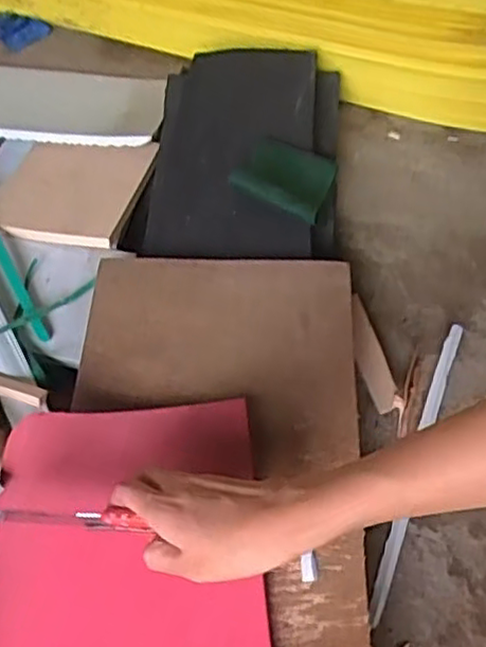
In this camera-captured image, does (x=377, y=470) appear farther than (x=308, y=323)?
No

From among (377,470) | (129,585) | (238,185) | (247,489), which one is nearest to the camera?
(377,470)

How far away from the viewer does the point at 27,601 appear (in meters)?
0.452

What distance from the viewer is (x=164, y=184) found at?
0.724m

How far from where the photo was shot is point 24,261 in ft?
2.247

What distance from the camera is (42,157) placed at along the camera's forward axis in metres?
0.773

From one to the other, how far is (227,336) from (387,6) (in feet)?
1.575

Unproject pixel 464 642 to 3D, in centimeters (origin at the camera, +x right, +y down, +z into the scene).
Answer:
(16.7, 24.1, 51.4)

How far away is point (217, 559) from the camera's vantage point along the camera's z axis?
15.24 inches

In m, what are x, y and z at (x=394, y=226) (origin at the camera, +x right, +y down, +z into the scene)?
(0.163, -0.105, 0.758)

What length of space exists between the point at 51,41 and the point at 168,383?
2.024ft

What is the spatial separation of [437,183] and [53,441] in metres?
0.529

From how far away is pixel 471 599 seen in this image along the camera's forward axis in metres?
0.534

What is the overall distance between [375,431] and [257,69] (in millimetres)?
464

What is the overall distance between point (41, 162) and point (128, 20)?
27.7cm

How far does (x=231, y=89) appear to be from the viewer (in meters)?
0.813

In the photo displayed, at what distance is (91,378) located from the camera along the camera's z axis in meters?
0.561

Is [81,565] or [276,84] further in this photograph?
[276,84]

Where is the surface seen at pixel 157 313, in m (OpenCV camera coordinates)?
(-0.073, -0.008, 0.604)

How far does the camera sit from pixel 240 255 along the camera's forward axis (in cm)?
64.8

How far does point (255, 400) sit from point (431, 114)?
1.597 feet

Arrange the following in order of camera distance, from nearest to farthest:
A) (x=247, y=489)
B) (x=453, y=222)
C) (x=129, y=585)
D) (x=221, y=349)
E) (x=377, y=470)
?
(x=377, y=470) → (x=247, y=489) → (x=129, y=585) → (x=221, y=349) → (x=453, y=222)

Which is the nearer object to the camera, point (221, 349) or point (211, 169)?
point (221, 349)
